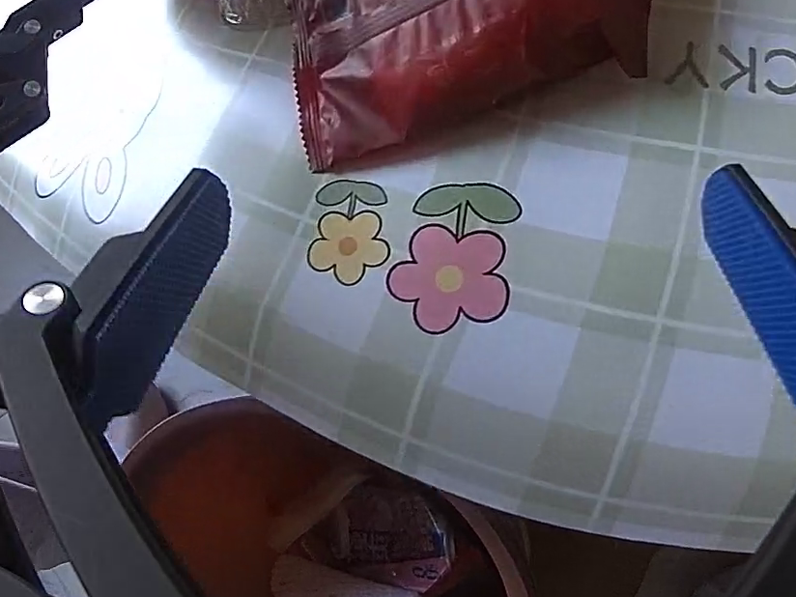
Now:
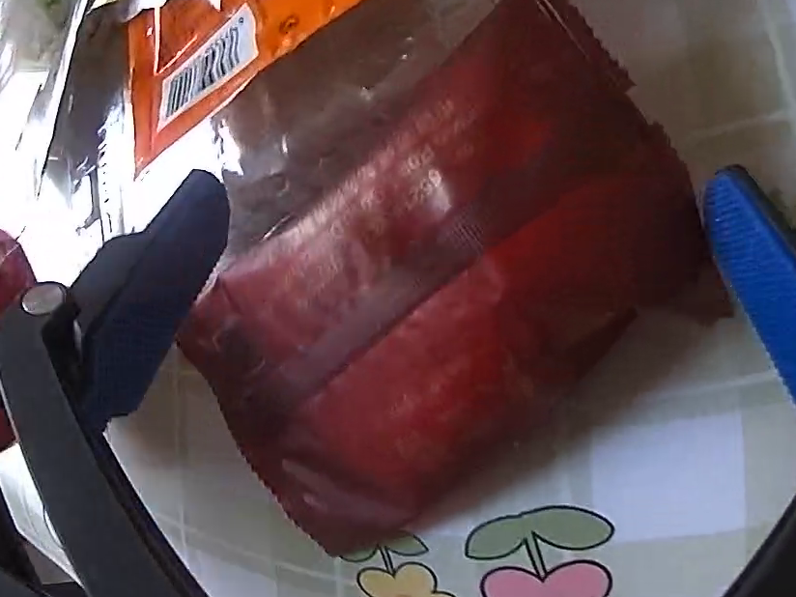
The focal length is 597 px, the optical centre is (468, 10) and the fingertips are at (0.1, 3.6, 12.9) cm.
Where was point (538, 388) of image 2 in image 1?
[527, 59]
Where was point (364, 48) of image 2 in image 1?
out of view
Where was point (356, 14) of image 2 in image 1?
out of view
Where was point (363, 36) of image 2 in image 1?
out of view
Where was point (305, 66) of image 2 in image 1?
out of view
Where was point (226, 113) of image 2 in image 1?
out of view
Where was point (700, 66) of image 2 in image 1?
out of view
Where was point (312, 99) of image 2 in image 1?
out of view
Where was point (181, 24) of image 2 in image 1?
out of view
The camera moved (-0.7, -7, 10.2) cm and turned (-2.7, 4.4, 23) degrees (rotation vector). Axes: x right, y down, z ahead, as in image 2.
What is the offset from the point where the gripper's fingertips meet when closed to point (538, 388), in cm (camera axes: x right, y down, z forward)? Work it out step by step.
Match in image 1: (527, 59)
Lens distortion: too large to triangulate
Depth ≈ 10.5 cm
Right of the camera ≈ 1.4 cm
Down from the camera ≈ 7.9 cm
Offset = (right, down, depth) - fingertips = (1.4, 7.9, 10.5) - (0.1, 3.6, 12.9) = (1.3, 4.3, -2.4) cm
Between the fingers? no
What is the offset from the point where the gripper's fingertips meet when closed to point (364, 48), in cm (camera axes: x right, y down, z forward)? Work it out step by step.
Match in image 1: out of view, so can't triangulate
Depth ≈ 13.7 cm
Right of the camera = (x - centre x) × depth / focal length = (364 - 468) × 13.7 / 597 = -2.4 cm
Down from the camera = (y - centre y) × depth / focal length = (48 - 10) × 13.7 / 597 = 0.9 cm
Offset = (right, down, depth) - fingertips = (-2.4, 0.9, 13.7) - (0.1, 3.6, 12.9) = (-2.5, -2.7, 0.8) cm
Between the fingers? no
